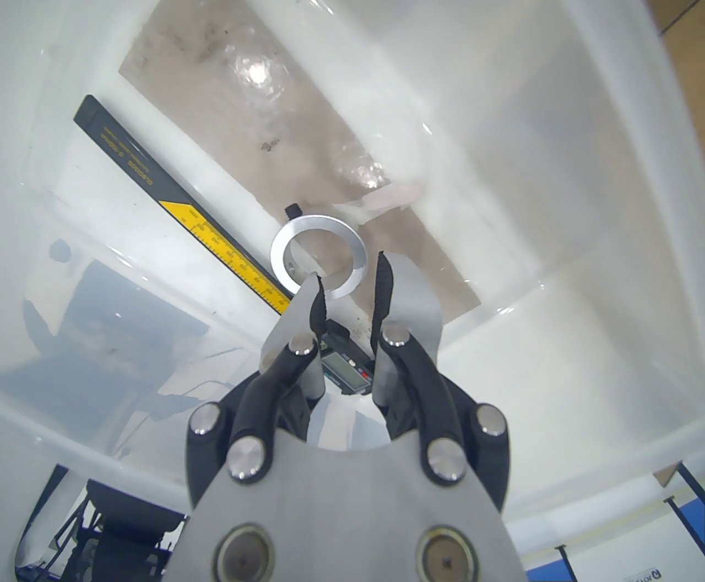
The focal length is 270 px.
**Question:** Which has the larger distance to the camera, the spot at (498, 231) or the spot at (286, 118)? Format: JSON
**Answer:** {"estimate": "spot at (498, 231)"}

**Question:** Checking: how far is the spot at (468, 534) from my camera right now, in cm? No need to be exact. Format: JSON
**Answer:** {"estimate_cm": 5}

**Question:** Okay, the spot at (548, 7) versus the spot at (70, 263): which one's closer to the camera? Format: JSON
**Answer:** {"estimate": "spot at (548, 7)"}

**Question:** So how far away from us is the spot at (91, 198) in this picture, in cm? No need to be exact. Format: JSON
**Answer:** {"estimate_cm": 13}

